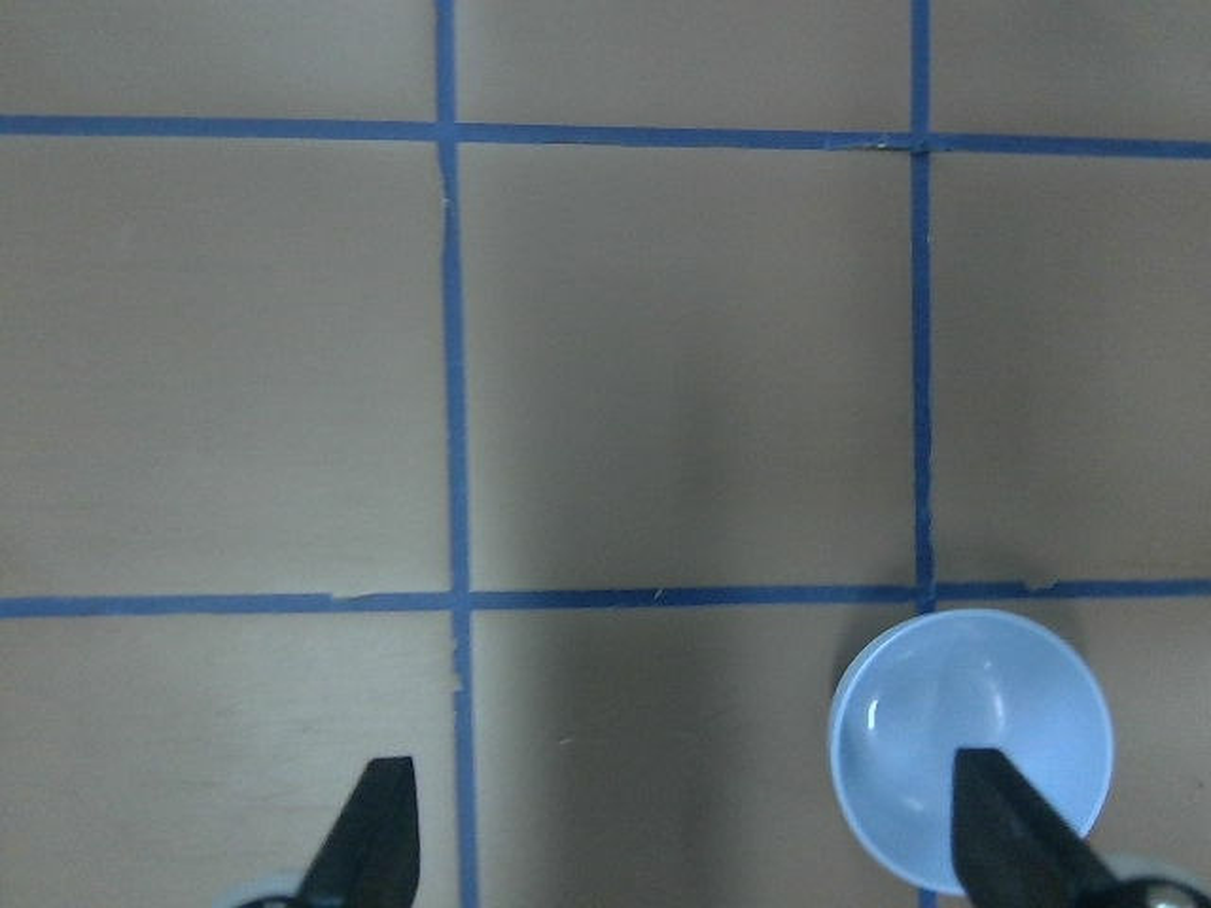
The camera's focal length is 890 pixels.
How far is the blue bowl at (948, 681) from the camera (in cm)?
42.3
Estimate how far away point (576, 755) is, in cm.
45.4
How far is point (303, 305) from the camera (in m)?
0.432
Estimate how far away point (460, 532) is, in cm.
44.4
